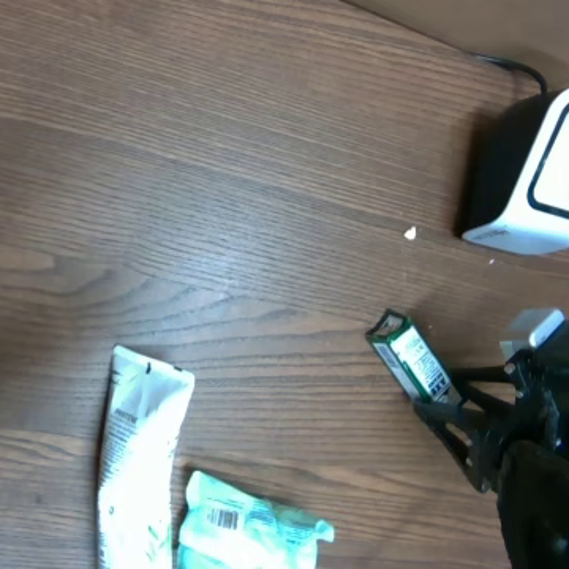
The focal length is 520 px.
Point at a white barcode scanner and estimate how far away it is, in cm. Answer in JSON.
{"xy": [563, 135], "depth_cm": 38.0}
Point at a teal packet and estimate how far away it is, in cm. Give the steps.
Pixel: (244, 531)
Endpoints: (185, 520), (321, 520)
Apparent size = 321 - 185 = 136 px
Actual size ~ 10.0 cm
Distance = focal length * actual size / apparent size = 520 * 10.0 / 136 = 38.2 cm
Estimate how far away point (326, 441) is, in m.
0.421
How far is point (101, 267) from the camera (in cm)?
36.8
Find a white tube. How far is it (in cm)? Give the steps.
Pixel: (152, 386)
Endpoints: (102, 456), (171, 464)
Apparent size = sqrt((171 - 102)**2 + (464 - 456)**2) = 69 px
Actual size ~ 4.6 cm
Distance = focal length * actual size / apparent size = 520 * 4.6 / 69 = 34.7 cm
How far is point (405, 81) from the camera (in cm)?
43.5
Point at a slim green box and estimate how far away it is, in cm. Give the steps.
Pixel: (399, 342)
Endpoints: (394, 375), (430, 350)
Apparent size = sqrt((430 - 394)**2 + (375 - 350)**2) = 44 px
Actual size ~ 3.6 cm
Distance = focal length * actual size / apparent size = 520 * 3.6 / 44 = 42.5 cm
